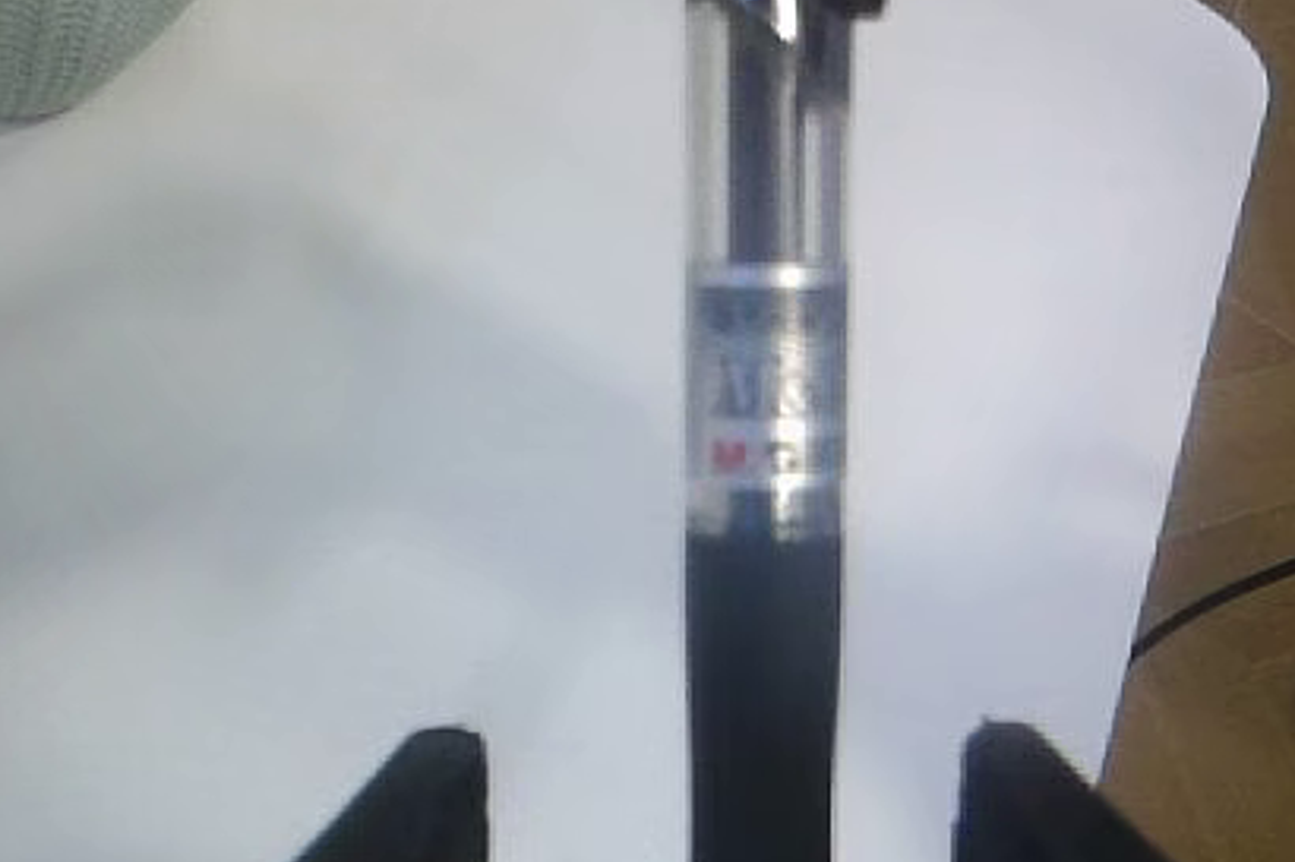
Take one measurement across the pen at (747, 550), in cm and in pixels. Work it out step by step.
Real size ≈ 1.0 cm
Opposite edges: (686, 550), (841, 550)
Apparent size = 841 - 686 = 155 px
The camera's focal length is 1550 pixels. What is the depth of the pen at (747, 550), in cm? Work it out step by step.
Depth = focal length × real size / apparent size = 1550 × 1.0 / 155 = 10.0 cm
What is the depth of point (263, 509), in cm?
40.1
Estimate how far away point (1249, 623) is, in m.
1.68
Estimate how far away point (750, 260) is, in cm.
9.7
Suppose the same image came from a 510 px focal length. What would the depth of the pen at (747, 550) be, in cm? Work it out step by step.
Depth = focal length × real size / apparent size = 510 × 1.0 / 155 = 3.3 cm
